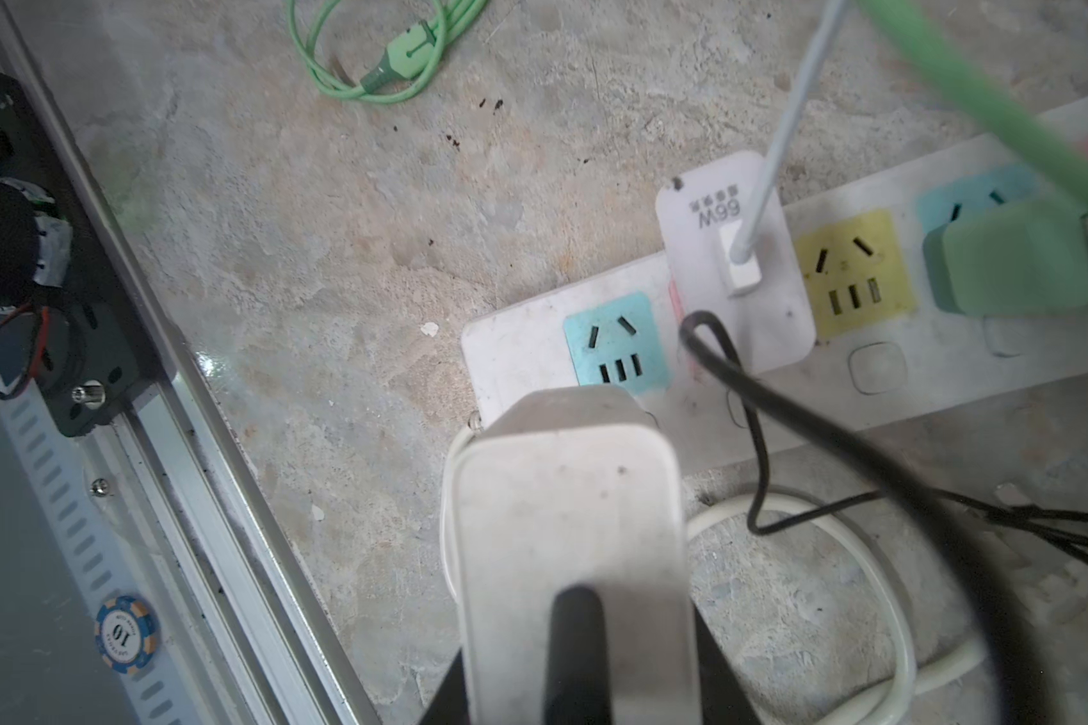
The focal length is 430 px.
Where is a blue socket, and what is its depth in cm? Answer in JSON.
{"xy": [616, 345], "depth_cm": 16.4}
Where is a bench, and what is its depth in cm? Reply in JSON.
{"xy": [334, 223], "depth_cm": 22.1}
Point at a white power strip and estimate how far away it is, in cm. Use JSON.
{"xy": [933, 383], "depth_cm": 14.3}
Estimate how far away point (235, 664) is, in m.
0.233
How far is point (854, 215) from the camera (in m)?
0.147
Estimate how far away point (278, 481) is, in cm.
23.1
